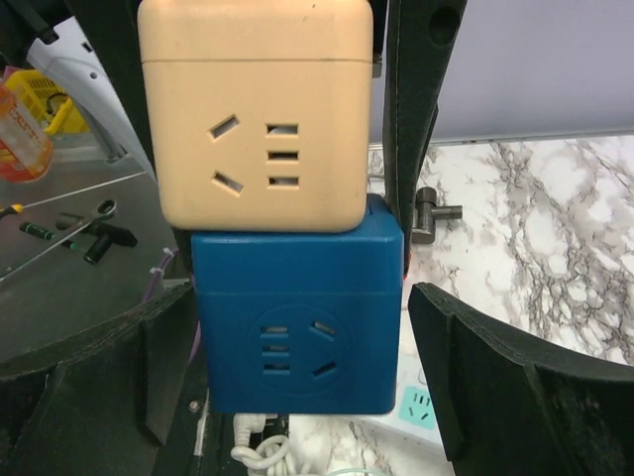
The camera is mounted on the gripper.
Which has more distance from the camera: the surface at 26,238 or the surface at 228,367?

The surface at 26,238

Would you say the surface at 602,247 is behind the surface at 99,15, depth-wise, from the camera's view? (Y/N)

Y

Report the depth value at the surface at 37,247. Measure in cm.

58.0 centimetres

Estimate the distance between the camera and the surface at 401,142. Measure in cm.

11.9 centimetres

Camera-to-surface at 548,204 range? Measure in cm.

57.2 centimetres

Distance from the surface at 548,204 to the surface at 99,15? Measure in cm.

61.4 centimetres

